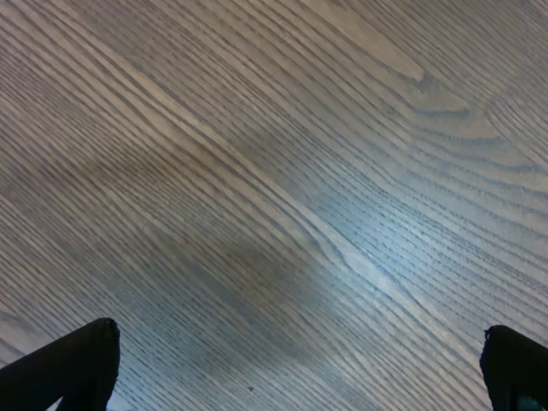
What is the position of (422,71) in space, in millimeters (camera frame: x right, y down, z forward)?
(101, -91, 242)

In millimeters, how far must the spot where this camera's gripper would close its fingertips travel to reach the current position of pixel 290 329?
145

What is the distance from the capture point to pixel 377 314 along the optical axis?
0.233m

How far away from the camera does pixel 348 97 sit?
0.241 metres

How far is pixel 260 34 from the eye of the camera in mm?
243

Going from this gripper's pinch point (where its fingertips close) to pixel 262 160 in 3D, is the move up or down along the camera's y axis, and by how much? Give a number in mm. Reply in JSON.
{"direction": "up", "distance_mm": 63}

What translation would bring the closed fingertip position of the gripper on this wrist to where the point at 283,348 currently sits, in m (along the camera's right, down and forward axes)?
(0.000, 0.056, 0.137)

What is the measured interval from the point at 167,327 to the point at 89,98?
15.0 cm

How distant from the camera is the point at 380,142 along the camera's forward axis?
23.9cm

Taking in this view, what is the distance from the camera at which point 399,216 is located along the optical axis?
237mm

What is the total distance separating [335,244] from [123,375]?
0.152 m

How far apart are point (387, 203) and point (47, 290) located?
217mm

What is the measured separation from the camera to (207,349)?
9.13 inches

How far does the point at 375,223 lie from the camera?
9.31 inches

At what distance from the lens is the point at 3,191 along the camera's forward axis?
0.237 meters

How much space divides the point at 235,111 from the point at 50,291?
0.517 feet

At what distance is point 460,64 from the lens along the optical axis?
0.243 meters

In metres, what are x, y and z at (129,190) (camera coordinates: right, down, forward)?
(-0.089, -0.010, 0.237)

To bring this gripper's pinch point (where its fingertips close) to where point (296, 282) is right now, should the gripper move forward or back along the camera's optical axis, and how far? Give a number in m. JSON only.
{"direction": "forward", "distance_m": 0.139}

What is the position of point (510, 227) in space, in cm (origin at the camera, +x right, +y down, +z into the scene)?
(16.0, 1.5, 23.7)

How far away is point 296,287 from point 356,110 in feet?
0.398

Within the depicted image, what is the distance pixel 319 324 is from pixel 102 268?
13.8 centimetres
